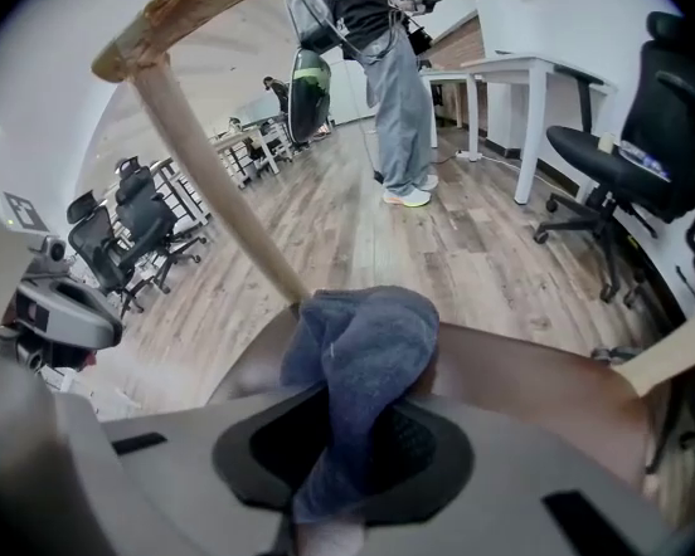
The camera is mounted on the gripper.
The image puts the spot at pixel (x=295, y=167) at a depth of 102 inches.
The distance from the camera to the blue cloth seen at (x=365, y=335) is 4 inches.
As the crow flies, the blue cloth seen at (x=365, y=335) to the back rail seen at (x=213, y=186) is 5 inches.
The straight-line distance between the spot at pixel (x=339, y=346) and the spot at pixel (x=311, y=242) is 40 inches.
